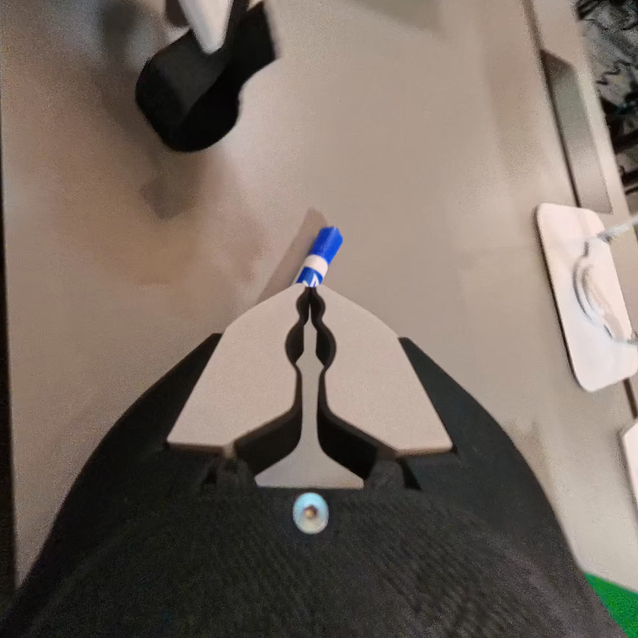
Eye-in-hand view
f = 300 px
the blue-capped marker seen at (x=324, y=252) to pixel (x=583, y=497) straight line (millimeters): 367
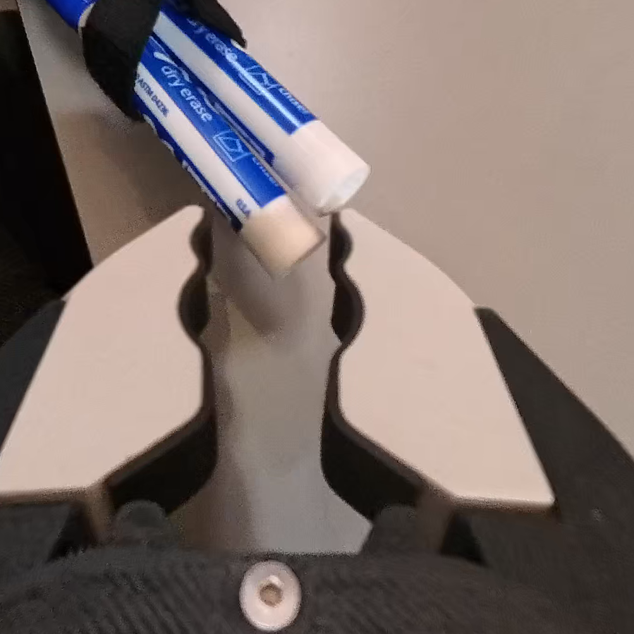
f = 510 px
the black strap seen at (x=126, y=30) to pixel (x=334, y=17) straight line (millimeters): 135
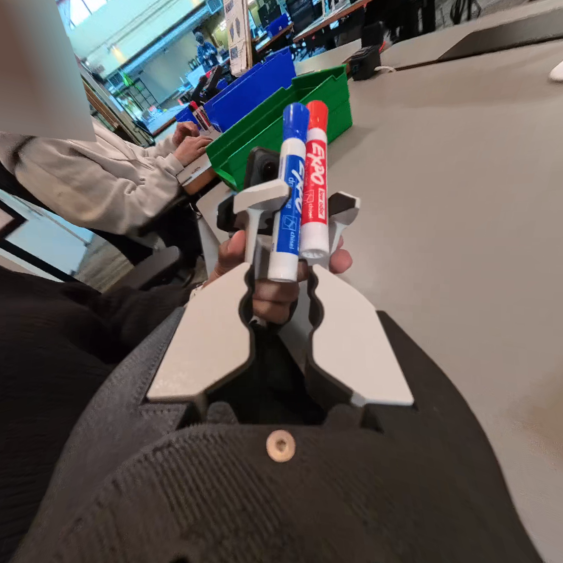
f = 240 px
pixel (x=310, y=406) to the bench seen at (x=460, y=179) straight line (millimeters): 303
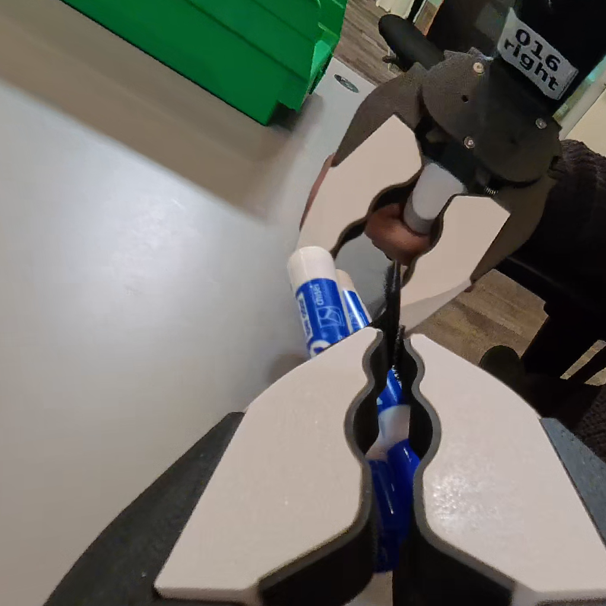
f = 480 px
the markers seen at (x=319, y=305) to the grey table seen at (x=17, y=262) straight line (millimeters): 130
